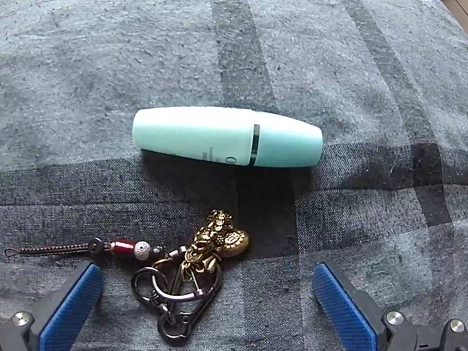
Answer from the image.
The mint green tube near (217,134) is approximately 25mm in width.
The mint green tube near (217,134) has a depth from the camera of 109mm.
